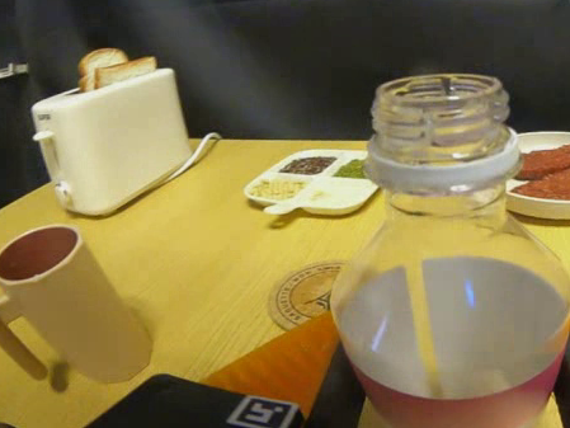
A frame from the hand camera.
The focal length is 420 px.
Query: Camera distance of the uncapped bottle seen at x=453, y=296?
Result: 87 mm
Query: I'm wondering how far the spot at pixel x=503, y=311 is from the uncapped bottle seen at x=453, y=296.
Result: 12 mm
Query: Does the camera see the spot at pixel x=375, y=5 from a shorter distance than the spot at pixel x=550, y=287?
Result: No
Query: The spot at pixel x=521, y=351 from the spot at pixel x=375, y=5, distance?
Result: 638 mm
